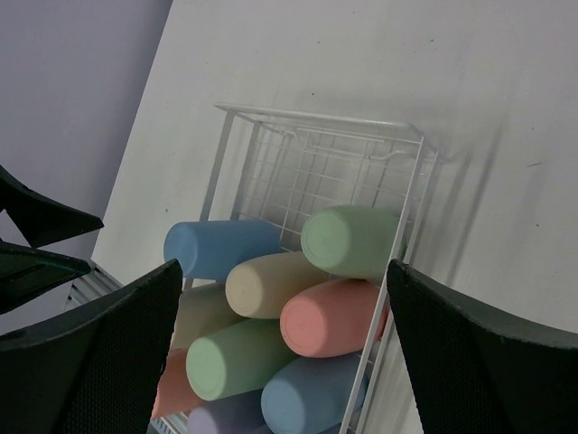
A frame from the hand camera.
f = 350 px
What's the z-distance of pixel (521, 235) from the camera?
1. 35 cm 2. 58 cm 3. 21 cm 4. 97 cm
1
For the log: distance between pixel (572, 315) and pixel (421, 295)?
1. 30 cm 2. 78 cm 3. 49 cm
1
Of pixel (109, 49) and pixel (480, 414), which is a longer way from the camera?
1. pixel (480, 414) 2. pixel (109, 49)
2
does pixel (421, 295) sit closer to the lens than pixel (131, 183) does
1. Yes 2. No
1
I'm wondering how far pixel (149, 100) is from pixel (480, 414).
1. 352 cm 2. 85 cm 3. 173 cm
2
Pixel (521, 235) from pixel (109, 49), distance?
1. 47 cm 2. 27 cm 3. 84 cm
3
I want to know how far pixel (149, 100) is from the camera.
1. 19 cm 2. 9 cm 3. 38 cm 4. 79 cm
4
